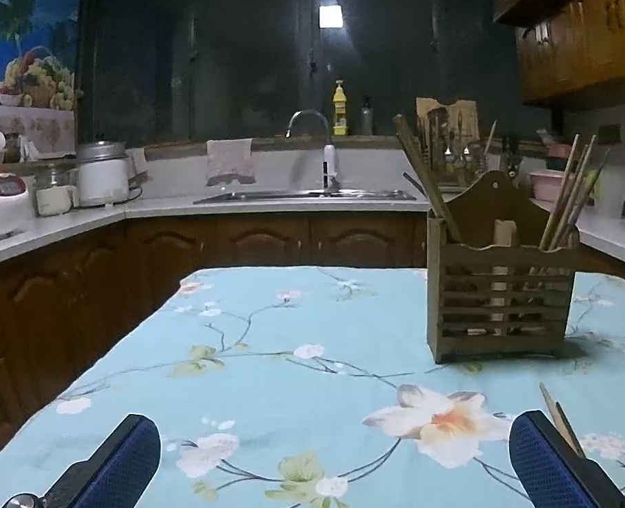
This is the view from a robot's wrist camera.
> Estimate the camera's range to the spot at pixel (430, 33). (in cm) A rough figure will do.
204 cm
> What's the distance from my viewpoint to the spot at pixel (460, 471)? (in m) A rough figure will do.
0.25 m
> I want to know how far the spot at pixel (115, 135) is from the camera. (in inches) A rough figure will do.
88 in
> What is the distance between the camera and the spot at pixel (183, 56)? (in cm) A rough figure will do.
218 cm
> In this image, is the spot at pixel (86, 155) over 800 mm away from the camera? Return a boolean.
true
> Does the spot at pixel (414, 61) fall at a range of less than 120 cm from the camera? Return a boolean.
false
